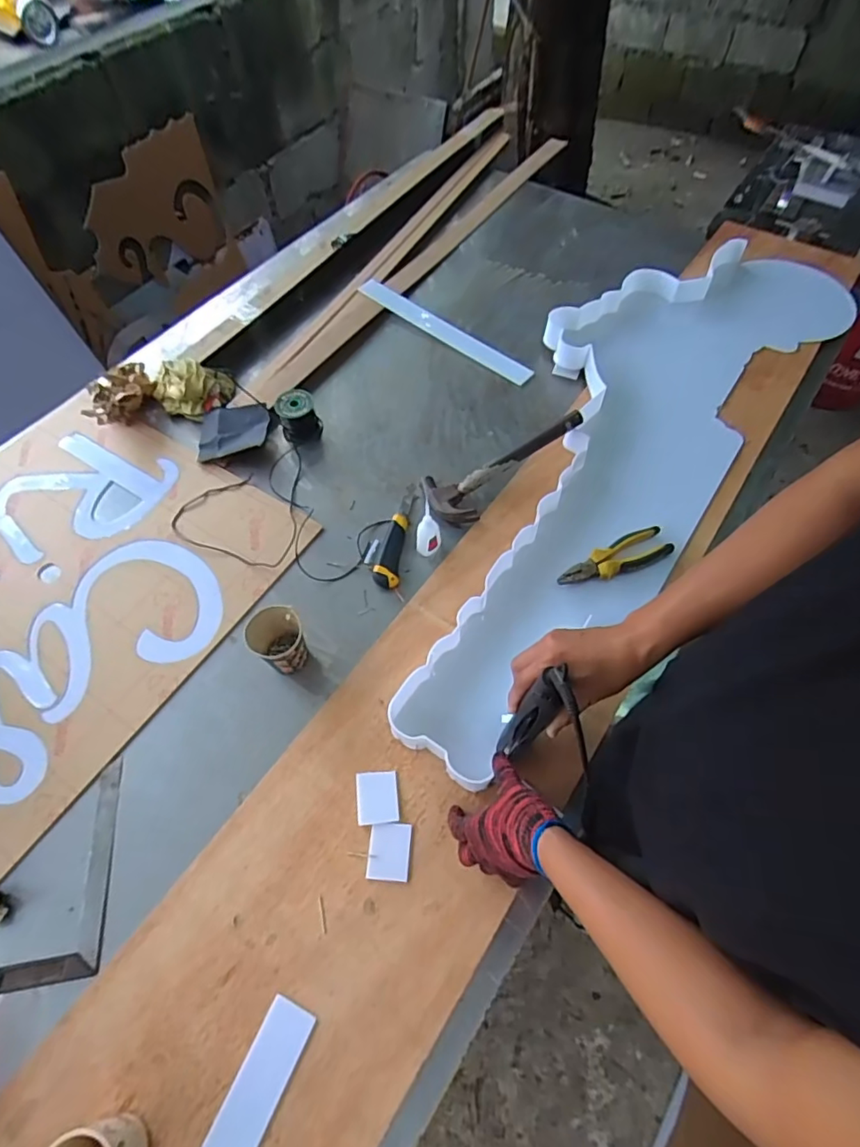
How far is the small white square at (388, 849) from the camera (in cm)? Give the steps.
Edge pixels: (388, 823), (388, 882)
Real size across the view ~ 7.2 cm
Apparent size = 882 - 823 = 59 px
Focal length ~ 560 px
Distance from the camera = focal length * real size / apparent size = 560 * 7.2 / 59 = 68.3 cm
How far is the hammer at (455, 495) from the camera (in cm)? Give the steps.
Edge pixels: (424, 493), (583, 421)
Real size across the view ~ 29.8 cm
Apparent size = sqrt((583 - 424)**2 + (493 - 421)**2) = 175 px
Distance from the camera = focal length * real size / apparent size = 560 * 29.8 / 175 = 95.4 cm
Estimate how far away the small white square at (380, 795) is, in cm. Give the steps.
Edge pixels: (378, 771), (378, 825)
Real size across the view ~ 6.9 cm
Apparent size = 825 - 771 = 54 px
Distance from the camera = focal length * real size / apparent size = 560 * 6.9 / 54 = 71.6 cm
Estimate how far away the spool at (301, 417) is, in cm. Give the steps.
Edge pixels: (289, 390), (309, 443)
Real size across the view ~ 10.5 cm
Apparent size = sqrt((309 - 289)**2 + (443 - 390)**2) = 57 px
Distance from the camera = focal length * real size / apparent size = 560 * 10.5 / 57 = 103.2 cm
